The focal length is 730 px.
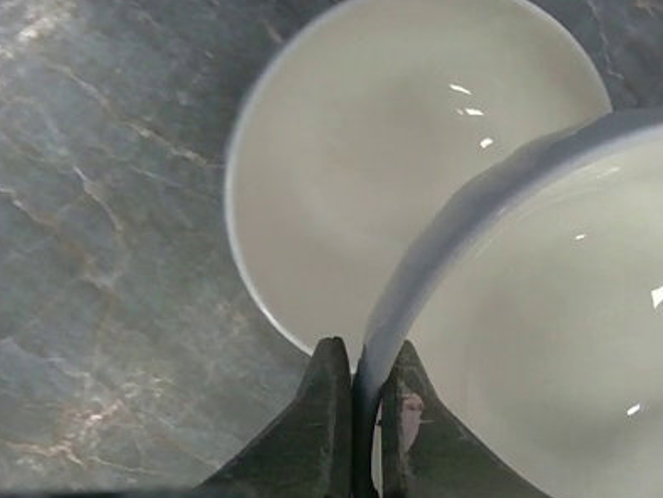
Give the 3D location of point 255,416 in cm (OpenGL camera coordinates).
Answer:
(-2.9, -6.6, -28.7)

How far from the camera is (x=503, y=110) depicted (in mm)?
248

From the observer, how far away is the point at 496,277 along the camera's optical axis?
0.520 feet

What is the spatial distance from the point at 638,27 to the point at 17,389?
26.6 cm

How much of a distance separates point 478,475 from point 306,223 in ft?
0.539

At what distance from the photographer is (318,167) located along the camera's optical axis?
0.795 ft

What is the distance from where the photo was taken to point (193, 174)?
25.4 cm

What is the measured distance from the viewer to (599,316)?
16.2 centimetres

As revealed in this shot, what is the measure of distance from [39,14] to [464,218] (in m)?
0.170

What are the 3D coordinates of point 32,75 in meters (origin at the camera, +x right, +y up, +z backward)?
(-0.092, 0.054, -0.233)

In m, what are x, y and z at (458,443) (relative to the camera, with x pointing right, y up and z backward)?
(0.016, -0.024, -0.090)

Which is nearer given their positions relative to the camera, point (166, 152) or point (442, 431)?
point (442, 431)

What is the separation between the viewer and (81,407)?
0.269 meters

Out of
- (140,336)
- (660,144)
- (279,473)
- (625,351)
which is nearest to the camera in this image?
(279,473)

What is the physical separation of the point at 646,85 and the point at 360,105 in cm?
12.6

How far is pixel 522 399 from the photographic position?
6.49 inches

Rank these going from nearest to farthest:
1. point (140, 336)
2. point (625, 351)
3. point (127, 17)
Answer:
point (625, 351), point (127, 17), point (140, 336)

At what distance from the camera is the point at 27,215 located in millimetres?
245

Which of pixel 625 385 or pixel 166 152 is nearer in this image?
pixel 625 385

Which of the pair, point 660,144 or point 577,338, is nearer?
point 660,144

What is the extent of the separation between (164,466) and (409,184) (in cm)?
14.3

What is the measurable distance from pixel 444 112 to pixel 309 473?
0.610 feet

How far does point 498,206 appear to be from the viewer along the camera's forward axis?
0.371ft
